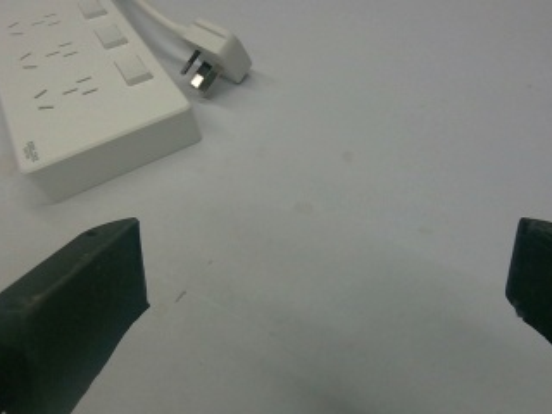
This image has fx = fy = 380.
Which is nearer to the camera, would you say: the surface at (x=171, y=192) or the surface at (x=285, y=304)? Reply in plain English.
Looking at the surface at (x=171, y=192) and the surface at (x=285, y=304), what sits nearer the lens is the surface at (x=285, y=304).
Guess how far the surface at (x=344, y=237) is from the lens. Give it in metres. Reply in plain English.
Seen from the camera, the surface at (x=344, y=237) lies at a depth of 0.173 meters.
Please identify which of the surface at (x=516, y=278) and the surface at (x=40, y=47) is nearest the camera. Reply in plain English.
In the comparison between the surface at (x=516, y=278) and the surface at (x=40, y=47), the closer to the camera is the surface at (x=516, y=278).
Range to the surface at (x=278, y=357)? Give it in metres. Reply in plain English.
Relative to the camera, the surface at (x=278, y=357) sits at a depth of 0.143 meters.
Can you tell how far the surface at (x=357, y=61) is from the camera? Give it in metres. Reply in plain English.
Measured from the camera, the surface at (x=357, y=61) is 0.255 meters away.
